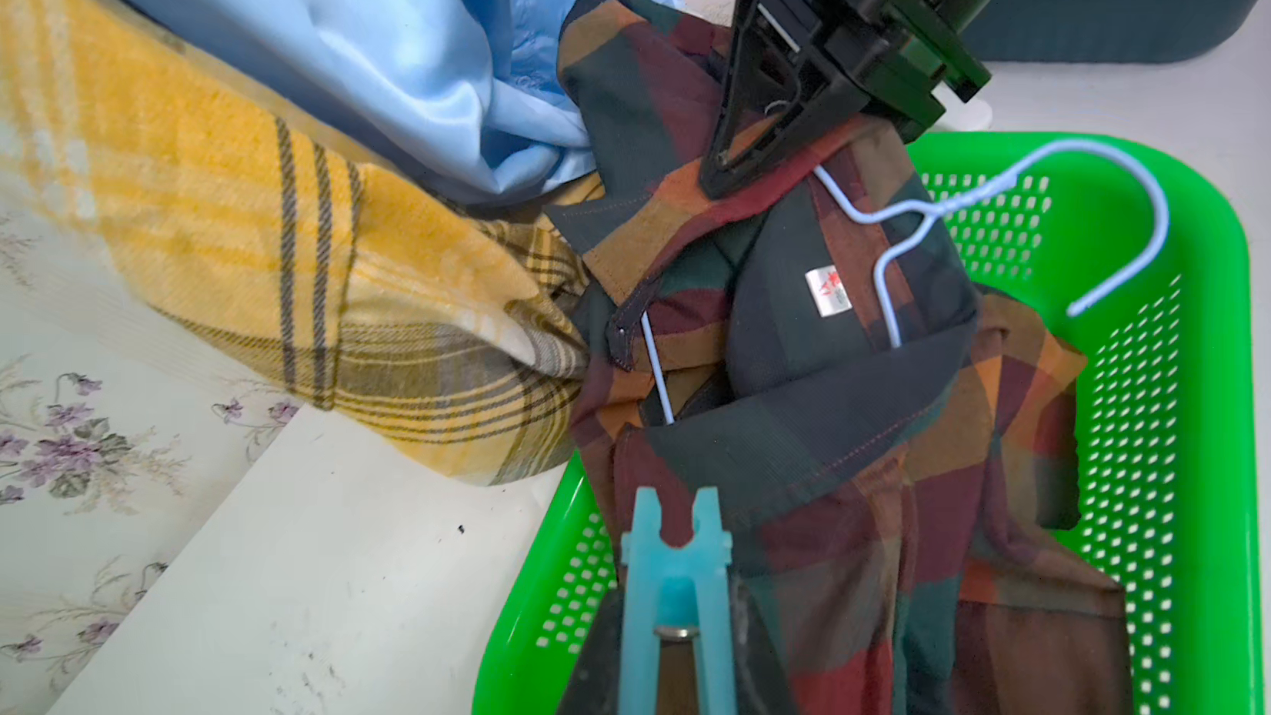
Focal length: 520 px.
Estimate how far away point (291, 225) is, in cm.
13.4
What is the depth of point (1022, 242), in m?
0.30
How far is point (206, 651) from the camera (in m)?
0.43
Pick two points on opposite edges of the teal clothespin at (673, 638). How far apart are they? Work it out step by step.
Actual size ≈ 1.6 cm
Opposite edges: (622, 638), (731, 638)
Size in pixels = 731 − 622 = 109 px
